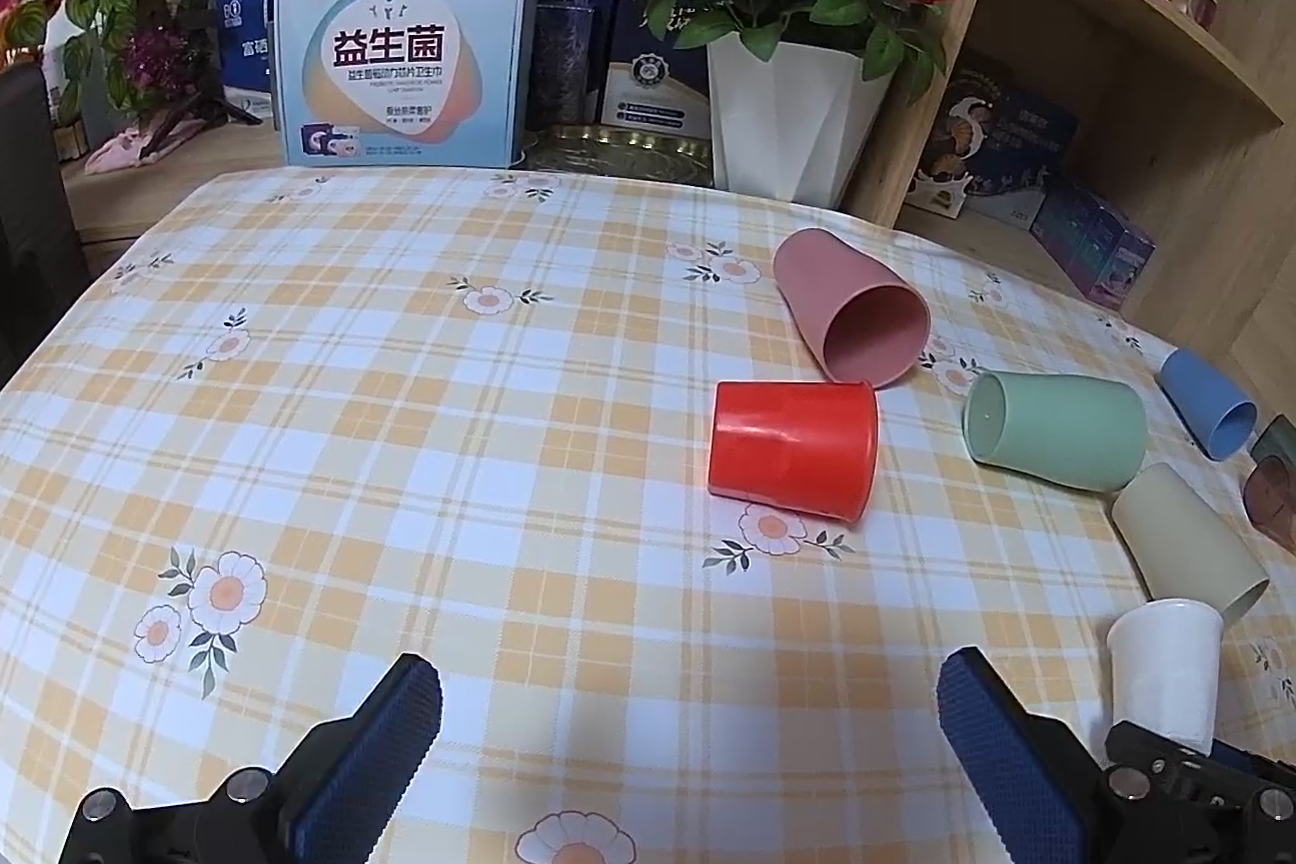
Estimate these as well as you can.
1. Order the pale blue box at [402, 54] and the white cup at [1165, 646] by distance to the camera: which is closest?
the white cup
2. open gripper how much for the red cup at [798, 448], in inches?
3 inches
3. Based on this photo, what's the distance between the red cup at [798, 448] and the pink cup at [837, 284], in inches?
5 inches
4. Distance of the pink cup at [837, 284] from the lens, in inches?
13 inches
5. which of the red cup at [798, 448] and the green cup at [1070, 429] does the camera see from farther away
the green cup
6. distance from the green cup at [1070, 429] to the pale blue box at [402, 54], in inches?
25 inches
